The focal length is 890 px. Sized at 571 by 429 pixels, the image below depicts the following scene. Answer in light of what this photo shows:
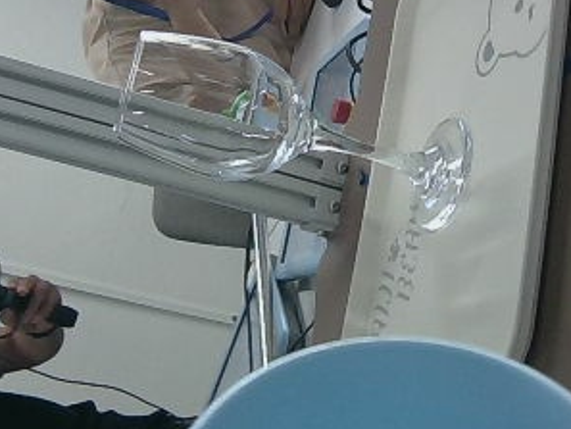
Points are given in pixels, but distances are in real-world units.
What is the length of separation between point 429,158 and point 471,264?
150 millimetres

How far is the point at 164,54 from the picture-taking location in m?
0.502

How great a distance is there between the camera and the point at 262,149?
0.511 m

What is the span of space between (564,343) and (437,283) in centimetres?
13.0

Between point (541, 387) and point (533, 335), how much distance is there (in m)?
0.268

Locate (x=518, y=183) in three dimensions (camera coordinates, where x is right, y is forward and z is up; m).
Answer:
(0.135, 0.512, 0.018)

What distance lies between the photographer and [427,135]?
2.176 ft

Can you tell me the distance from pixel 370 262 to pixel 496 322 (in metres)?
0.186

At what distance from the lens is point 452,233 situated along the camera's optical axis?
21.43 inches

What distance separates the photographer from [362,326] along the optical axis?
22.96 inches

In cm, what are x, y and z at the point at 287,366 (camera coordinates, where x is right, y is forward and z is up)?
(0.0, 17.1, -2.9)

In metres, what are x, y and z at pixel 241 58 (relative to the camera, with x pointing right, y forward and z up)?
(-0.025, 0.498, 0.087)

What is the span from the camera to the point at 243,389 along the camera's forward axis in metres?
0.169

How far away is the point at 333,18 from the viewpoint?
1379 mm

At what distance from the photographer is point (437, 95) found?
0.685 meters

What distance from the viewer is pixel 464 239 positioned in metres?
0.528
